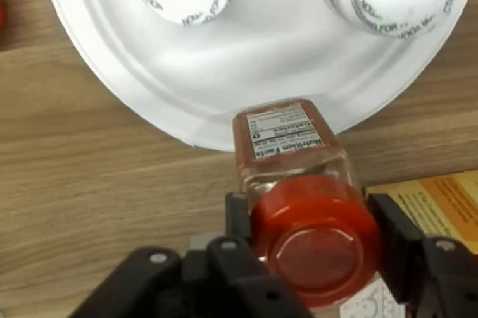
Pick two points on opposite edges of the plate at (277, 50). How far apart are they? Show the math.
Actual size ≈ 20.0 cm
Opposite edges: (71, 39), (446, 39)
Apparent size = 446 - 71 = 375 px
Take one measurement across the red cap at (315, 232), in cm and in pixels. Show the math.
Actual size ≈ 4.3 cm
Opposite edges: (277, 185), (360, 288)
Apparent size = √((360 - 277)² + (288 - 185)²) = 132 px
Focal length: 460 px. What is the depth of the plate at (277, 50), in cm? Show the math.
Depth = focal length · actual size / apparent size = 460 · 20.0 / 375 = 24.5 cm
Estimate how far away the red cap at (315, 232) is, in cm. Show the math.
Depth = focal length · actual size / apparent size = 460 · 4.3 / 132 = 15.0 cm
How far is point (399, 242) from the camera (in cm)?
13.7
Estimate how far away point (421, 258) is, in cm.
12.2
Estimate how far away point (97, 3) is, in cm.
24.8
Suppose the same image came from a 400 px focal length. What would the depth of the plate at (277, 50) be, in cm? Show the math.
Depth = focal length · actual size / apparent size = 400 · 20.0 / 375 = 21.3 cm
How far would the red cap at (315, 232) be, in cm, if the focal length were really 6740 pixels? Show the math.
Depth = focal length · actual size / apparent size = 6740 · 4.3 / 132 = 219.6 cm
